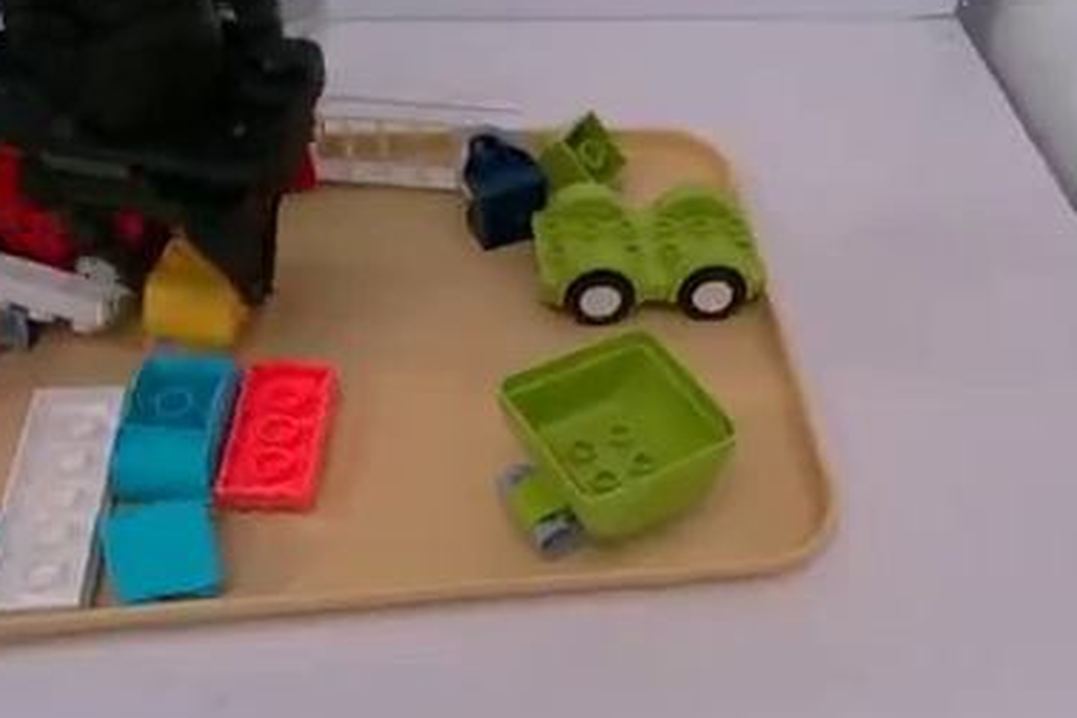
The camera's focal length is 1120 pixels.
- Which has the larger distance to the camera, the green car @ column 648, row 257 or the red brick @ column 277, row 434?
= green car
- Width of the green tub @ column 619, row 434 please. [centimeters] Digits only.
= 8.0
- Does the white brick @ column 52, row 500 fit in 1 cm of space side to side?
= no
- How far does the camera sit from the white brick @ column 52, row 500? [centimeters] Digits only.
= 38.0
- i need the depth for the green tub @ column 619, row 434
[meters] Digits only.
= 0.410
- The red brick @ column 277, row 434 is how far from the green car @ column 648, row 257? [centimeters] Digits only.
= 17.0
